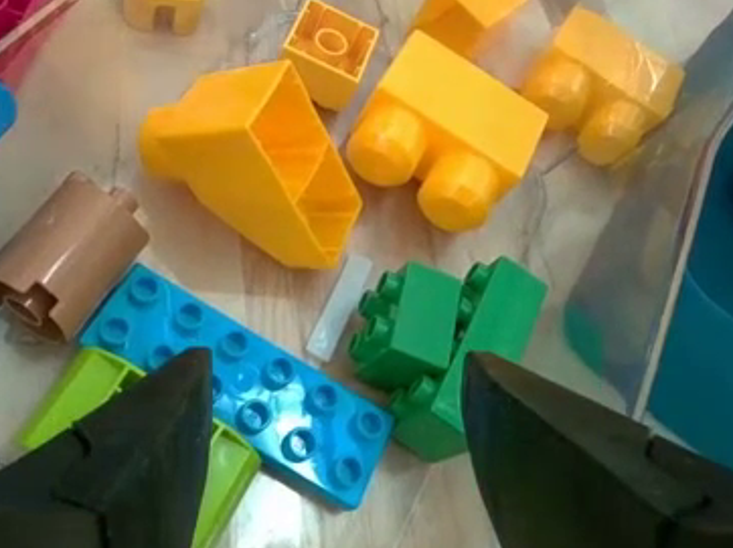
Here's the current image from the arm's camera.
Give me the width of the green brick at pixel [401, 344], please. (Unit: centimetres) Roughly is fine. About 3 centimetres.
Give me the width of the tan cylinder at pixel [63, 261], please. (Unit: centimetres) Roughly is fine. About 3 centimetres.
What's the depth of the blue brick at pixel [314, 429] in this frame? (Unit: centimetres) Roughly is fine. That's 20 centimetres.
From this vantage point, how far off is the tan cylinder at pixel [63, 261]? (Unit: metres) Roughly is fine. The depth is 0.18 metres.
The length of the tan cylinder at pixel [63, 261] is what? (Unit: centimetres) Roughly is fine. I'd put the tan cylinder at pixel [63, 261] at 5 centimetres.
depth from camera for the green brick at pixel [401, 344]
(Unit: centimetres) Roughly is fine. Estimated at 20 centimetres.
